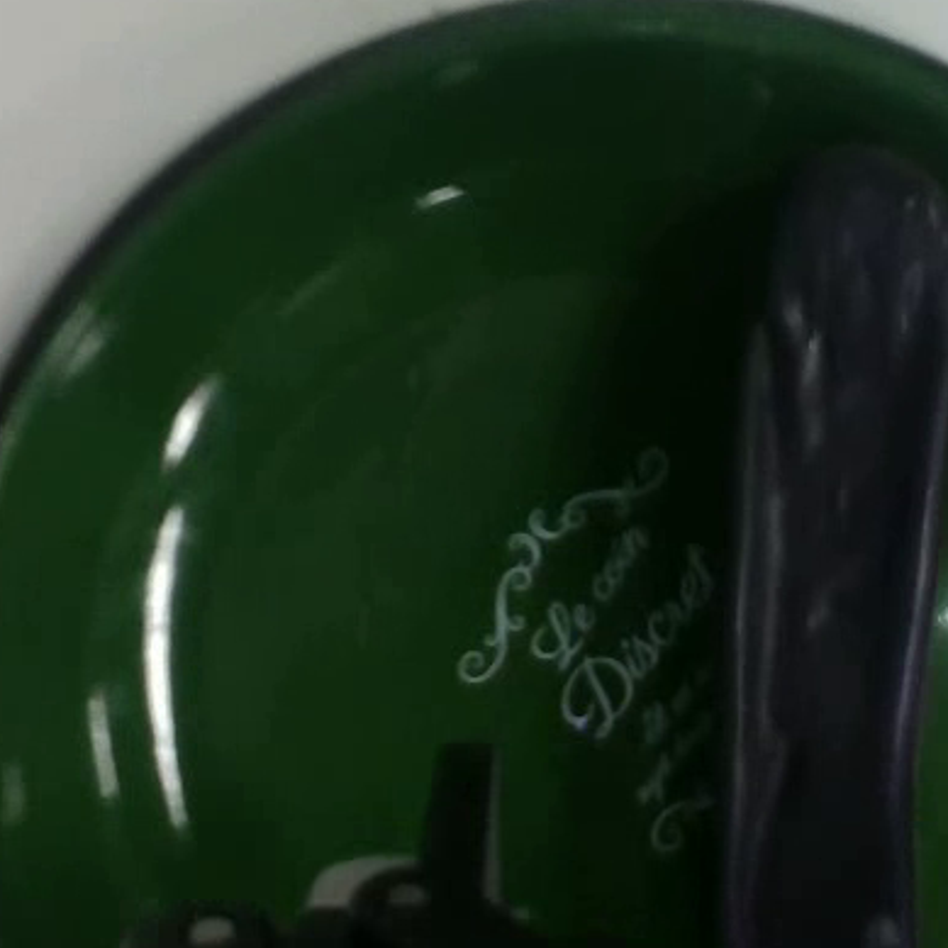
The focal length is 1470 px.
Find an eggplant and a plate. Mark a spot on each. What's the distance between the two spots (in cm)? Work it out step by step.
Eggplant: pixel (841, 586), depth ~ 22.8 cm
Plate: pixel (296, 559), depth ~ 25.5 cm
Offset across the image ~ 9.0 cm
Depth offset = 25.5 - 22.8 = 2.7 cm
Distance = sqrt(offset across the image**2 + depth offset**2) = sqrt(9.0**2 + 2.7**2) = 9.4 cm
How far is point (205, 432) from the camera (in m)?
0.25
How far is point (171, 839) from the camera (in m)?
0.24
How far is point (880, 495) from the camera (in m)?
0.23
